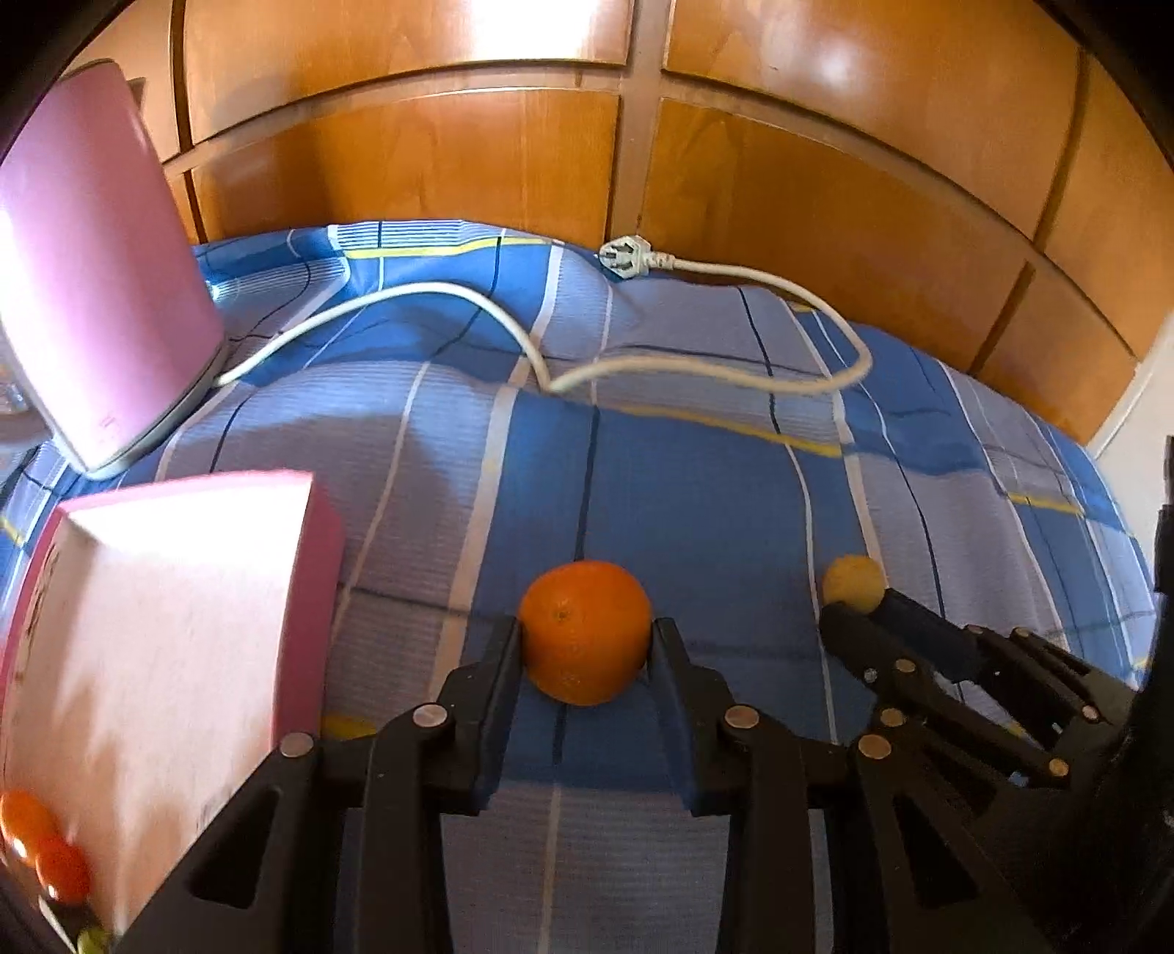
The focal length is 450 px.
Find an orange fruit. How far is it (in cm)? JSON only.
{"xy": [585, 617], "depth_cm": 11.0}
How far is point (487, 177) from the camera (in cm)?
24.9
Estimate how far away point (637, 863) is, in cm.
9.9
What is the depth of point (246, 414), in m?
0.169
